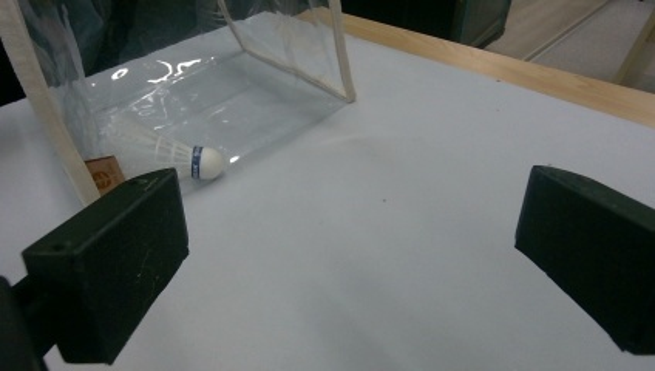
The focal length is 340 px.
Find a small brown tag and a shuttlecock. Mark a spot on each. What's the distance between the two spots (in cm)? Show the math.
Small brown tag: at (104, 175), depth: about 22.0 cm
Shuttlecock: at (189, 158), depth: about 25.6 cm
Difference across the image: about 4.4 cm
Depth difference = 25.6 - 22.0 = 3.6 cm
Straight-line distance = sqrt(difference across the image^2 + depth difference^2) = sqrt(4.4^2 + 3.6^2) = 5.7 cm
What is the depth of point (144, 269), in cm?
7.0
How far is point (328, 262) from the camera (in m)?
0.21
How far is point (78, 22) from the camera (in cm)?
33.4
